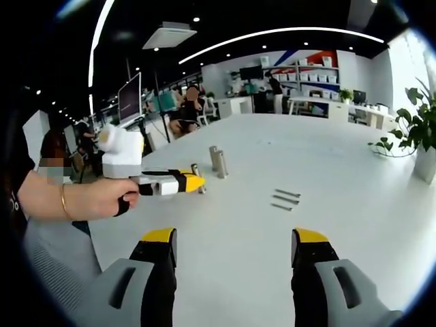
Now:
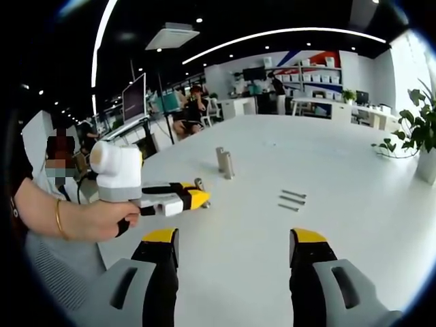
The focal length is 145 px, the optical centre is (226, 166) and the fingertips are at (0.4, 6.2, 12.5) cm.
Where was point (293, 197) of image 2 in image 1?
[287, 197]
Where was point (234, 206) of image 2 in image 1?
[226, 205]
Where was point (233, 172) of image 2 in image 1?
[226, 171]
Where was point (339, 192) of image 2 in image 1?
[334, 191]
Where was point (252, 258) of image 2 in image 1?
[246, 258]
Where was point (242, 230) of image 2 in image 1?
[235, 230]
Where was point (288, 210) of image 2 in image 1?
[282, 209]
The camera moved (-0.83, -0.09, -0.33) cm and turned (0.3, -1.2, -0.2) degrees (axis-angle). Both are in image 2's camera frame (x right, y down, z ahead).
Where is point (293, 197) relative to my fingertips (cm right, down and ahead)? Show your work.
Match in image 1: (287, 197)
Lens distortion: small
With the camera's turn undone = (287, 197) rotated by (-0.3, 1.2, 0.2) degrees = (291, 198)
Parallax in x = 291 − 293 = -2 px, too small to triangulate
Depth ≈ 25.7 cm
Right of the camera ≈ 13.0 cm
Down from the camera ≈ 6.1 cm
From the fingertips = (right, down, depth) − fingertips = (13.0, 6.1, 25.7) − (0.4, 6.2, 12.5) = (12.6, -0.1, 13.2) cm
Between the fingers? no
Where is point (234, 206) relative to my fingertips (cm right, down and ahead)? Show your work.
Match in image 1: (226, 205)
Lens distortion: small
With the camera's turn undone = (226, 205) rotated by (-0.3, 1.2, 0.2) degrees = (229, 206)
Parallax in x = 229 − 234 = -5 px, too small to triangulate
Depth ≈ 26.8 cm
Right of the camera = (x − centre x) × depth / focal length = (234 − 226) × 26.8 / 145 = 1.5 cm
Down from the camera = (y − centre y) × depth / focal length = (206 − 166) × 26.8 / 145 = 7.4 cm
From the fingertips = (right, down, depth) − fingertips = (1.5, 7.4, 26.8) − (0.4, 6.2, 12.5) = (1.1, 1.2, 14.3) cm
Between the fingers? no
